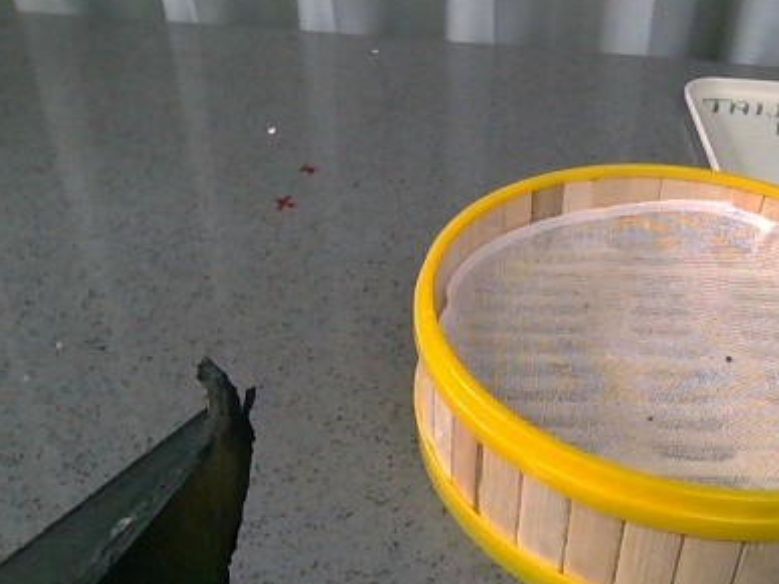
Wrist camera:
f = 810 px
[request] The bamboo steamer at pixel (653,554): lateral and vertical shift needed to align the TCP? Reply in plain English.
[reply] It needs 3.6 centimeters to the right and 13.3 centimeters down.
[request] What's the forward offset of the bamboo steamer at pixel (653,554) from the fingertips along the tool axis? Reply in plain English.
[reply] 8.9 centimeters or so.
